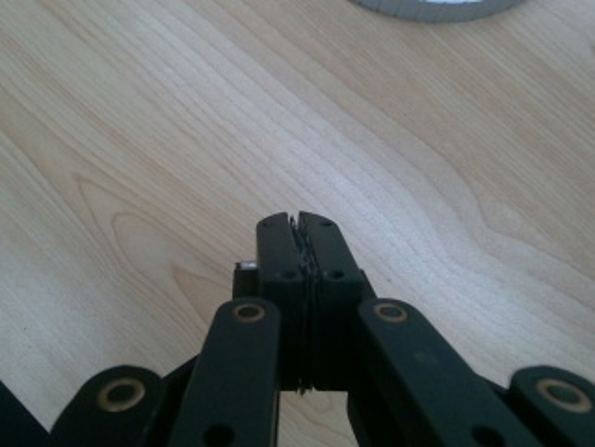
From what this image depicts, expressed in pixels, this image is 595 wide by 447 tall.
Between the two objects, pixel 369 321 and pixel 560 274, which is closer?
pixel 369 321

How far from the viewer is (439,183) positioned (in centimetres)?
21.2

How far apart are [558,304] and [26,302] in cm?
26.6

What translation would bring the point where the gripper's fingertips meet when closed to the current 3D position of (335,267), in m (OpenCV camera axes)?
(0.010, 0.003, -0.026)

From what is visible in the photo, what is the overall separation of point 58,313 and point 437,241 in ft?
0.64

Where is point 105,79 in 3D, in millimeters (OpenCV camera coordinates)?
(-105, -79, 211)

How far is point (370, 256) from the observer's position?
20.6 cm

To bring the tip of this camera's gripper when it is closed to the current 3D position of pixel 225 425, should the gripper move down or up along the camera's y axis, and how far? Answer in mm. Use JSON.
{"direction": "down", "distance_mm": 18}

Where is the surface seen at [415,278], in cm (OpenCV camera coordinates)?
(5.8, 2.7, 20.6)

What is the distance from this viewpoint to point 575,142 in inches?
8.59

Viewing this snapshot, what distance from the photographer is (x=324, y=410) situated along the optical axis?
7.76 inches

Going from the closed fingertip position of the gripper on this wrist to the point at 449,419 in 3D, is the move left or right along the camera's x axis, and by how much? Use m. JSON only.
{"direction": "right", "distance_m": 0.020}

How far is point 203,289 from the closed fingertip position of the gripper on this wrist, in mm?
103

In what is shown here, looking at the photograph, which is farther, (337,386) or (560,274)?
(560,274)

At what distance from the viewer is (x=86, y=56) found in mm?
212

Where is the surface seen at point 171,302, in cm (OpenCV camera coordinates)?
(-6.3, 4.0, 19.9)

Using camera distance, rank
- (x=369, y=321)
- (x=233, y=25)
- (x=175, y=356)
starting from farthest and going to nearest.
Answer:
1. (x=233, y=25)
2. (x=175, y=356)
3. (x=369, y=321)

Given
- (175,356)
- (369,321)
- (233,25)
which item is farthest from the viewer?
(233,25)

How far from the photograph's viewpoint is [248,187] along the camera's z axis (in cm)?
20.8

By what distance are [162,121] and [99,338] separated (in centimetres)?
11.6

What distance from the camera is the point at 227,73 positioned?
0.703ft

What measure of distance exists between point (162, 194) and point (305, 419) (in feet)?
0.44

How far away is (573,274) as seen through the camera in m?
0.21

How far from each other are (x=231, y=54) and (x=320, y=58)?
0.05 metres

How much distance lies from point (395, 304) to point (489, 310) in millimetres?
152

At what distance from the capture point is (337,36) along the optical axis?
219 millimetres

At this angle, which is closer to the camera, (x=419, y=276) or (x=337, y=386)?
(x=337, y=386)
